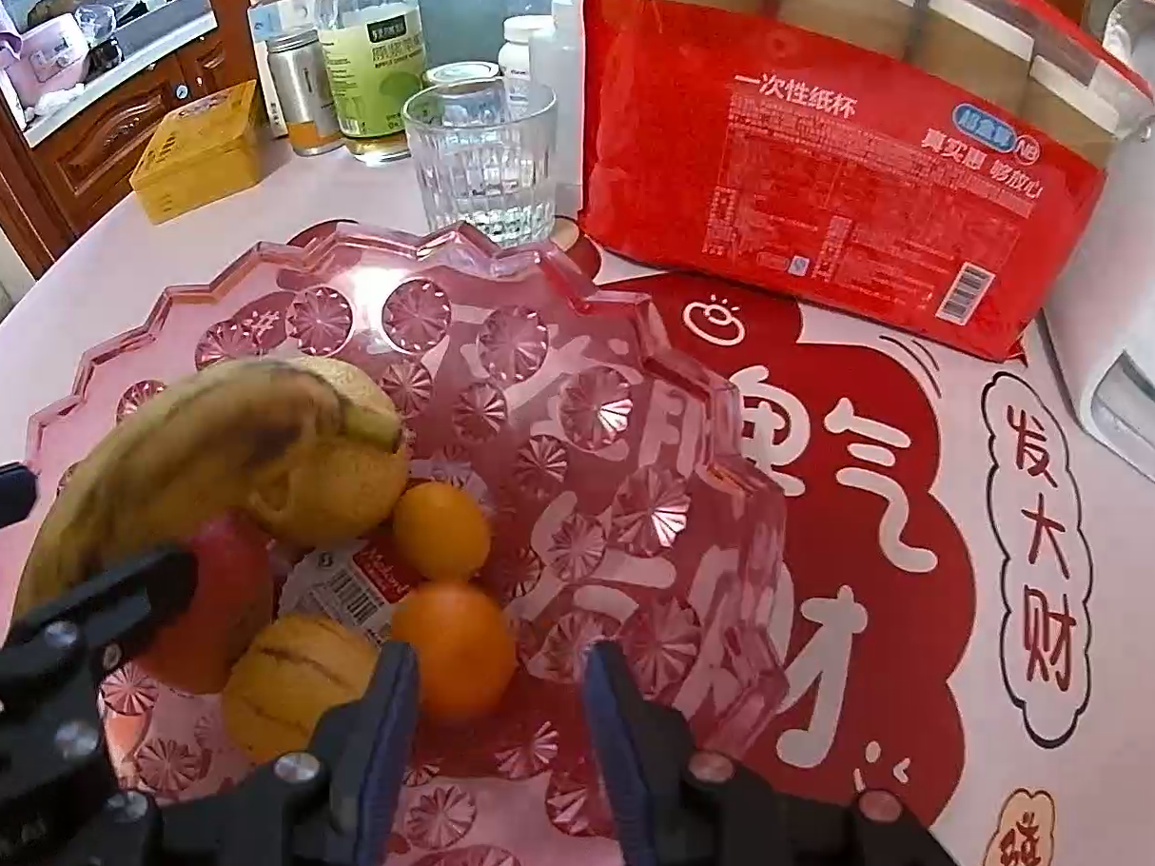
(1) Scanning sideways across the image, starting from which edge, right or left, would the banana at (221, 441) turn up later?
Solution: right
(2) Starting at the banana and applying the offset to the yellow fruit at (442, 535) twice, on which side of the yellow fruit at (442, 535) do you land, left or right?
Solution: right
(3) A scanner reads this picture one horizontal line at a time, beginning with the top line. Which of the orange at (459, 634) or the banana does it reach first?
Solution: the banana
